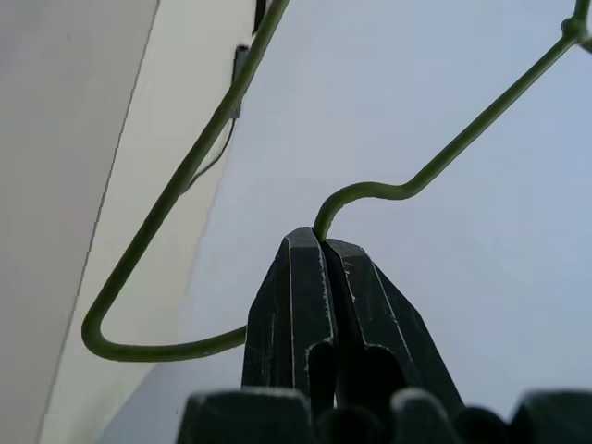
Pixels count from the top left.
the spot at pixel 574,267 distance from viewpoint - 632mm.
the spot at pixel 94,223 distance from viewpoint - 306mm.
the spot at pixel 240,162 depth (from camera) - 676mm.
